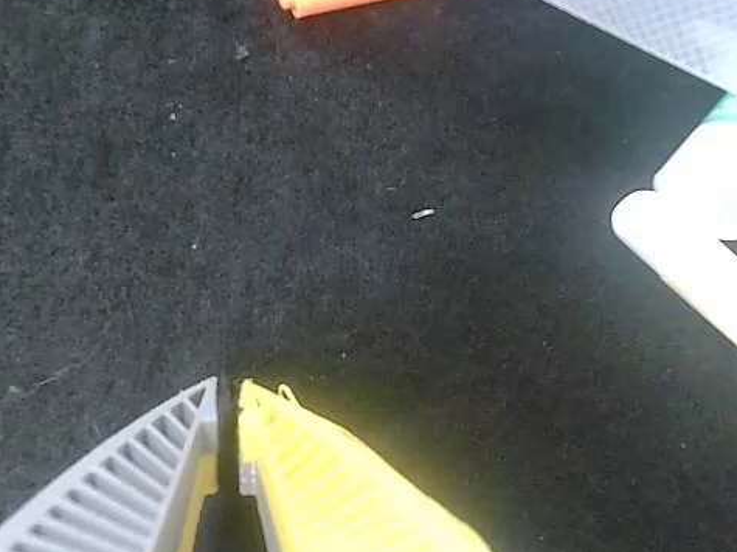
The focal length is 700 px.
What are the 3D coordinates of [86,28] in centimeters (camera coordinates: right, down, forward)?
(-5.8, -5.1, 14.0)

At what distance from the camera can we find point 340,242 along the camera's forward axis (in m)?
0.143

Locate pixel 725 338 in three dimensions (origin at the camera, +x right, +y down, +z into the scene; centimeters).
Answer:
(7.1, 1.3, 15.0)

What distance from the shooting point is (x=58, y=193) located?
0.451 feet

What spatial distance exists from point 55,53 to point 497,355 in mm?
109

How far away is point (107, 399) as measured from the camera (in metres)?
0.136

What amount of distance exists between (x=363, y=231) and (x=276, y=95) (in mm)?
33

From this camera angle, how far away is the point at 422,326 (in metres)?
0.144

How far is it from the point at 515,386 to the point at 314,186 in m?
0.057

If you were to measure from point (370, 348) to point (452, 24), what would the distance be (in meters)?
0.069

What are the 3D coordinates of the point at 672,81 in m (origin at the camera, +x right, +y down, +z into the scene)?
(0.062, -0.040, 0.152)

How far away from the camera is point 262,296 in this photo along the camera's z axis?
0.463ft

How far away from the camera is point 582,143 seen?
14.8 cm

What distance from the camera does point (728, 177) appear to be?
146mm

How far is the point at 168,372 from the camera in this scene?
0.138 m

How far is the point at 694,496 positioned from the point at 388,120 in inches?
3.82

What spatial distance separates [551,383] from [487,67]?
0.065 metres

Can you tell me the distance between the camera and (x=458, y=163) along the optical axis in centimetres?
14.5
